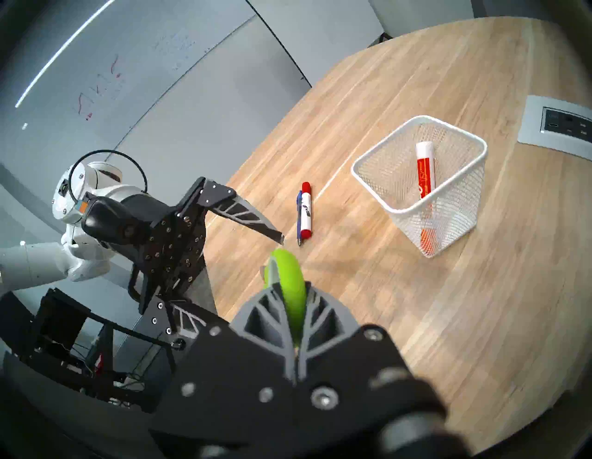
<question>From the camera, how far is the spot at pixel (389, 152)?
(A) 0.5 feet
(B) 0.8 feet
(C) 0.4 feet</question>
<answer>B</answer>
<question>What depth would a depth sensor at the camera report for the spot at pixel (488, 345)?
(A) 1.1 feet
(B) 0.1 feet
(C) 0.2 feet
(D) 0.5 feet</question>
<answer>D</answer>
<question>How far does the camera sit from the spot at pixel (357, 10)?
(A) 6.1 feet
(B) 3.0 feet
(C) 12.2 feet</question>
<answer>A</answer>
<question>Less than 10 feet from the camera: is that where the spot at pixel (115, 136) is?
(A) Yes
(B) No</question>
<answer>A</answer>
<question>What is the distance between the camera and the spot at pixel (107, 316)?
(A) 5.6 feet
(B) 9.5 feet
(C) 3.3 feet</question>
<answer>A</answer>
<question>So how far is the spot at pixel (357, 10) from the spot at pixel (488, 345)?
(A) 4.3 feet
(B) 19.6 feet
(C) 9.2 feet</question>
<answer>C</answer>
